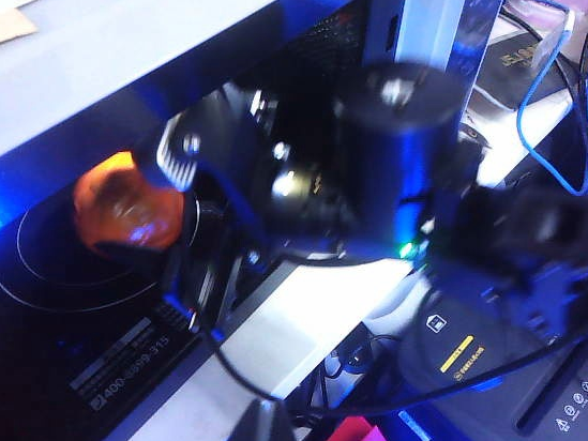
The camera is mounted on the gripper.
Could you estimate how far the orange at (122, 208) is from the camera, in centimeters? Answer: 28.0 centimeters.
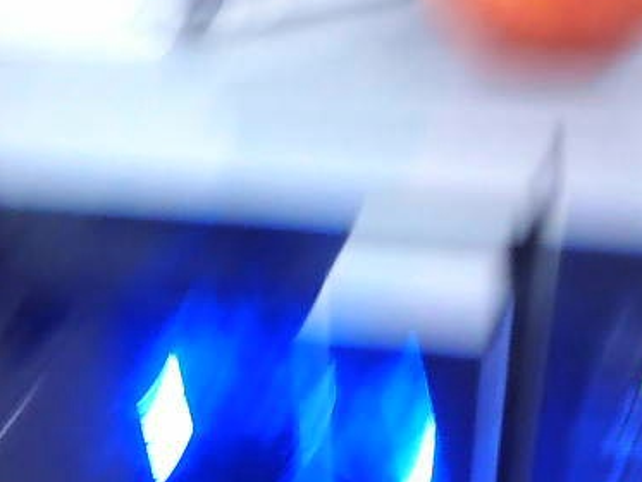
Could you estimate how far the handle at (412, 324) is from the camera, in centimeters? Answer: 15.6 centimeters.
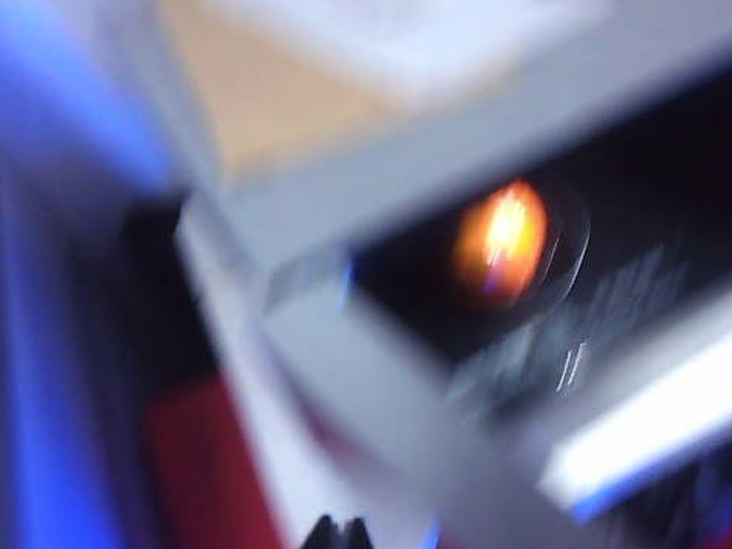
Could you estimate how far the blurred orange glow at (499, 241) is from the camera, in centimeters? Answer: 47.3 centimeters.
